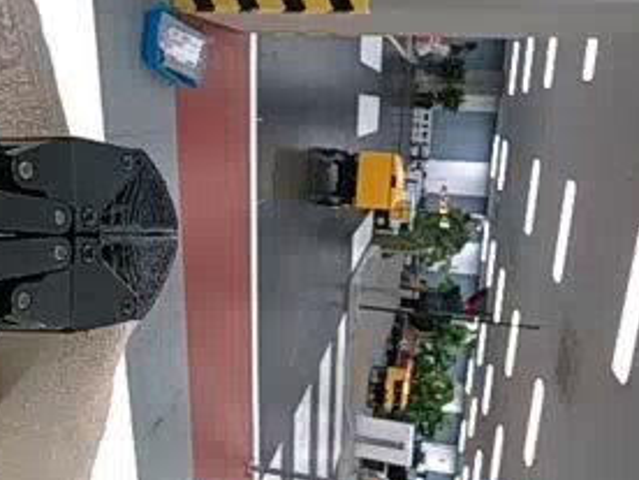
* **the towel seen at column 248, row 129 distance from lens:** no towel in view
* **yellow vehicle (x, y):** column 380, row 182
